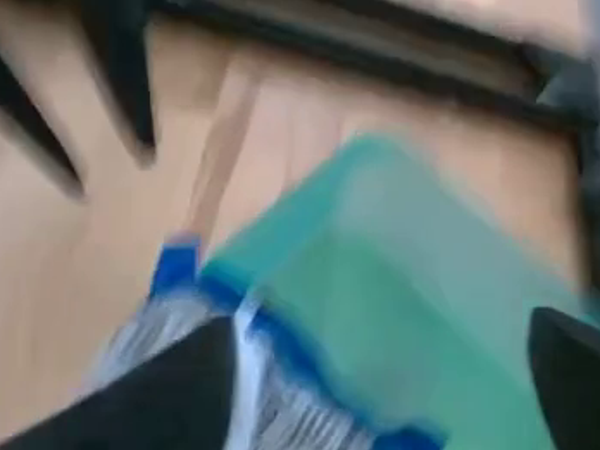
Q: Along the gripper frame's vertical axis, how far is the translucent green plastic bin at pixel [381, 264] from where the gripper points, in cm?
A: 6.0 cm down.
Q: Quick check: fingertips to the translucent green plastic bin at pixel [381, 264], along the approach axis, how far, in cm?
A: 19.1 cm.
